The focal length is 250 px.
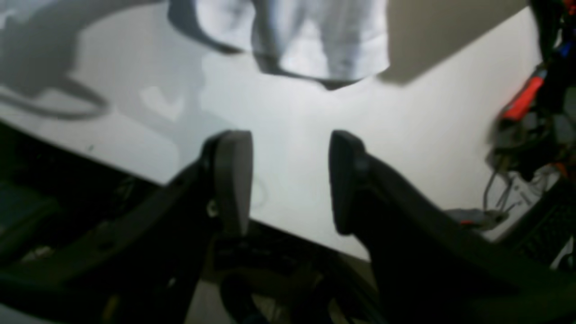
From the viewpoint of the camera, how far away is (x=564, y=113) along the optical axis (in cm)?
32.2

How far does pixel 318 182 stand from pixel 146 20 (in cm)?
18.9

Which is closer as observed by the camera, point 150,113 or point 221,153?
point 221,153

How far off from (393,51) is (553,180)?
15.31 inches

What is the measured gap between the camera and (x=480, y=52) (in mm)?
291

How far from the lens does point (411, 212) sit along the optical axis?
64 mm

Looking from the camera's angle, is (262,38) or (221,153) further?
(262,38)

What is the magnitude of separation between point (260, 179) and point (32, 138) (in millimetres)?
160

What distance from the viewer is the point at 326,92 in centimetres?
22.8

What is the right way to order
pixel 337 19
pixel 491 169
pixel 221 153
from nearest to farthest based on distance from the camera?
pixel 221 153 < pixel 337 19 < pixel 491 169

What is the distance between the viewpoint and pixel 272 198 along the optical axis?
0.230 m

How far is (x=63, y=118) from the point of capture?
6.36 inches

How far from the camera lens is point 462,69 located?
28.5cm

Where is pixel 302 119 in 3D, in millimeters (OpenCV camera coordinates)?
(12, -39, 225)

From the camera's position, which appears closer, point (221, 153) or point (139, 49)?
point (221, 153)

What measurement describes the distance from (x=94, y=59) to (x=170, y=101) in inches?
2.02

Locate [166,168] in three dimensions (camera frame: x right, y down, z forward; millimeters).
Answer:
(-95, 4, 192)

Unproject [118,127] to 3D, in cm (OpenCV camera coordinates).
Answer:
(-12.1, -2.5, 17.4)

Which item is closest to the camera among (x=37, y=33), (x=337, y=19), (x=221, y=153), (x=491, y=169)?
(x=221, y=153)

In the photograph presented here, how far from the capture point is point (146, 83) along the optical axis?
0.574ft

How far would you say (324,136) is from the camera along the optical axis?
0.237 meters

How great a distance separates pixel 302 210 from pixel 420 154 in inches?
6.21

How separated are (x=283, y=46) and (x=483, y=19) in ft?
0.826
